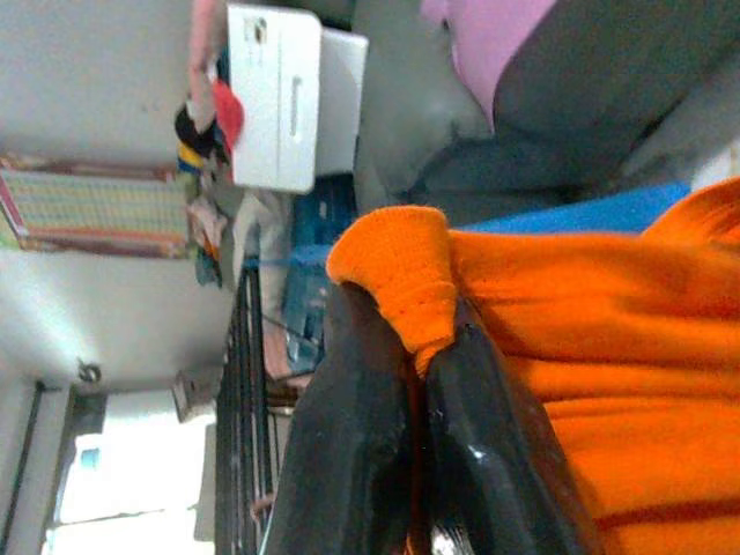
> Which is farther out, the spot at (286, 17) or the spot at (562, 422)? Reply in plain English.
Of the spot at (286, 17) and the spot at (562, 422), the more distant from the viewpoint is the spot at (286, 17).
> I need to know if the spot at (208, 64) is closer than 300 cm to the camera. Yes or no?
Yes
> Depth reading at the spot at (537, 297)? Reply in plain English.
The spot at (537, 297) appears at a camera distance of 9.9 cm.
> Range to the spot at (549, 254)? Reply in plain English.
In this image, the depth of the spot at (549, 254) is roughly 10.1 cm.
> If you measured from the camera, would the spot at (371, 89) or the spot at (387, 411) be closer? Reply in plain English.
Of the two, the spot at (371, 89) and the spot at (387, 411), the one nearest the camera is the spot at (387, 411).
